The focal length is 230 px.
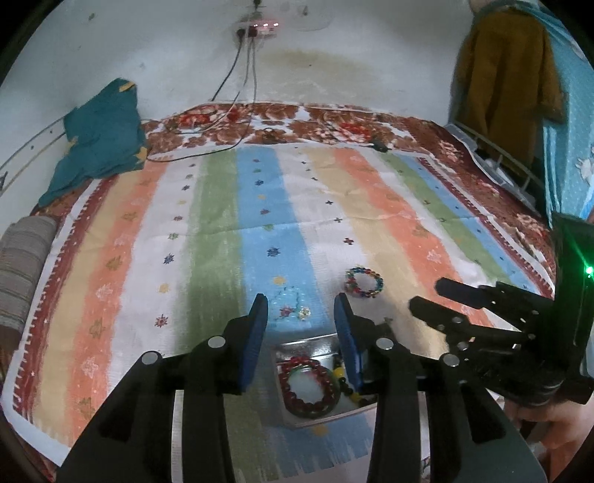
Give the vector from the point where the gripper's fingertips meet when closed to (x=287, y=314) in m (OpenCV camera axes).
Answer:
(-0.019, 0.065, 0.189)

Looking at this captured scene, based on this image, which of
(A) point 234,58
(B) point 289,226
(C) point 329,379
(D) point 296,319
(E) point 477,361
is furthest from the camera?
(A) point 234,58

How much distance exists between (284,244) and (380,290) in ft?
0.618

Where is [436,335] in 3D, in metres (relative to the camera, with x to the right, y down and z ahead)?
(0.217, 0.144, 0.299)

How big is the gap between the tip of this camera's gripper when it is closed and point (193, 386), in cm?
8.3

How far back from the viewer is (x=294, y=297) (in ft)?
1.124

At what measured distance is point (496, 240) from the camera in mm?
518

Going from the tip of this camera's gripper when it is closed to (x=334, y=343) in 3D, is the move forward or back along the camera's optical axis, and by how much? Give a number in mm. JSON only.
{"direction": "forward", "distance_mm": 124}

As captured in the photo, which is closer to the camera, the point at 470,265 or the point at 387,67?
the point at 470,265

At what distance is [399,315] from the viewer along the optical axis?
326 mm

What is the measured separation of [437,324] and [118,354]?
0.379 m

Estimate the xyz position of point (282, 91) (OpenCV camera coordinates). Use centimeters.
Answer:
(-8.4, -69.5, 86.6)

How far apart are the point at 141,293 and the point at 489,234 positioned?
0.888m

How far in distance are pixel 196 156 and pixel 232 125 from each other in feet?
0.863

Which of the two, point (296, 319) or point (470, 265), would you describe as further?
point (470, 265)

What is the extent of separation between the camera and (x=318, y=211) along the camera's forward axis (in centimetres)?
48.7

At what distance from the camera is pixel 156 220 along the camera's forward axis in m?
0.418

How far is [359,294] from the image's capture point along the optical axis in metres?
0.353

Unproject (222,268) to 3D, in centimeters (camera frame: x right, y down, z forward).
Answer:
(-12.9, 3.7, 36.1)

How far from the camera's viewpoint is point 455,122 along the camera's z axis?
1021 millimetres

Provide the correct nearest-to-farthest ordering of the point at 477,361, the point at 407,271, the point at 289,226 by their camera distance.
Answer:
1. the point at 477,361
2. the point at 407,271
3. the point at 289,226

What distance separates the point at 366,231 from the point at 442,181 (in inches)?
21.61

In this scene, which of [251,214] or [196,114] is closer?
[251,214]

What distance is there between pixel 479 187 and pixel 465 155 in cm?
27.8

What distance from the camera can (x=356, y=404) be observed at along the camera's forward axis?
0.229 m

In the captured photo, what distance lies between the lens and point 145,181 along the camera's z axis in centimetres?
51.8

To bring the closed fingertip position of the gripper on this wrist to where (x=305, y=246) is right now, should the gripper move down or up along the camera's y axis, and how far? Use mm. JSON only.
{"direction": "up", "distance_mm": 32}
